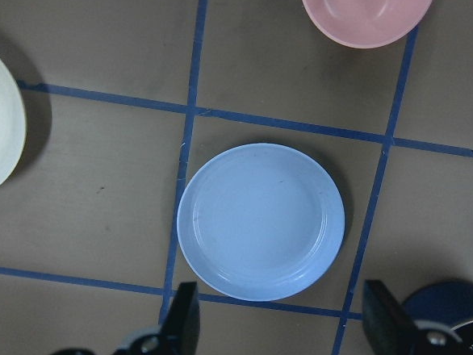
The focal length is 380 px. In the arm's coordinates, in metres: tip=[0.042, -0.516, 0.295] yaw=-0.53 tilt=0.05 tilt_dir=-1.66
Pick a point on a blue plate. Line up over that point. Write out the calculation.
Blue plate: pixel (260, 219)
Spot straight below the gripper: (256, 173)
Gap right in the picture ≈ 0.004 m
Gap up in the picture ≈ -0.060 m
Picture right, in the arm's axes = (cos(yaw), sin(yaw)) = (cos(-0.53), sin(-0.53)) = (0.863, -0.506)
Picture up, in the arm's axes = (-sin(yaw), cos(yaw)) = (0.506, 0.863)
Move = gap right × picture right + gap up × picture up = 0.004 × (0.863, -0.506) + (-0.060) × (0.506, 0.863) = (-0.027, -0.054) m
Goal = tip + move = (0.042, -0.516) + (-0.027, -0.054) = (0.015, -0.570) m
Length of the move = √((-0.027)² + (-0.054)²) = 0.060 m
Lined up to begin with (within 0.02 m)? 0.060 ≥ 0.02, so no
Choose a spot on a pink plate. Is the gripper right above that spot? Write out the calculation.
Pink plate: pixel (364, 9)
Spot straight below the gripper: (256, 173)
Gap right in the picture ≈ 0.119 m
Gap up in the picture ≈ 0.180 m
Picture right, in the arm's axes = (cos(yaw), sin(yaw)) = (cos(-0.53), sin(-0.53)) = (0.863, -0.506)
Picture up, in the arm's axes = (-sin(yaw), cos(yaw)) = (0.506, 0.863)
Move = gap right × picture right + gap up × picture up = 0.119 × (0.863, -0.506) + 0.180 × (0.506, 0.863) = (0.194, 0.095) m
Goal = tip + move = (0.042, -0.516) + (0.194, 0.095) = (0.236, -0.421) m
Length of the move = √(0.194² + 0.095²) = 0.216 m
Lined up (within 0.02 m)? 0.216 ≥ 0.02, so no
